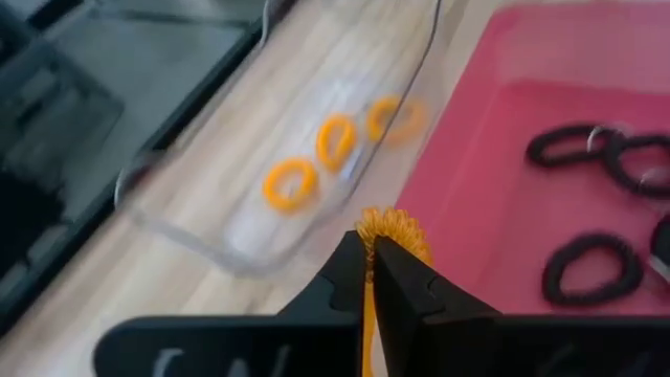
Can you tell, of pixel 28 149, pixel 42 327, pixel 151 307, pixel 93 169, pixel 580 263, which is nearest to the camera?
pixel 580 263

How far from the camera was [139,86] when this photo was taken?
8.197ft

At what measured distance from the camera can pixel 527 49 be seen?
0.273 m

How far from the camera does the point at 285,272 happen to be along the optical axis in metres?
0.284

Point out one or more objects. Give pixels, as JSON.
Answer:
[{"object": "orange keychain", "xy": [395, 233]}]

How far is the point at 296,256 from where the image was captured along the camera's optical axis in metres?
0.289

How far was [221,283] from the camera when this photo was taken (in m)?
0.299

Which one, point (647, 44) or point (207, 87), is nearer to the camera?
point (647, 44)

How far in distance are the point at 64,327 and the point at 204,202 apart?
0.179 meters

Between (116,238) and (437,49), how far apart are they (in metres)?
0.411

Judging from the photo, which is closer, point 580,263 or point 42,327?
point 580,263

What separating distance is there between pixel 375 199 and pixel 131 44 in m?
3.513

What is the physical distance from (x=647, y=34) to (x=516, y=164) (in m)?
0.116

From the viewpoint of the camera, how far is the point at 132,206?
1.292 ft

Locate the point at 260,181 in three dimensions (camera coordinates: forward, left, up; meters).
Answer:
(0.348, 0.080, 0.010)

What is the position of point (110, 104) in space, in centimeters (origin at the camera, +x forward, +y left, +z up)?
(244.7, 165.8, 63.9)

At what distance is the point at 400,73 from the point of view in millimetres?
368

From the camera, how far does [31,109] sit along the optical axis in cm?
229.6
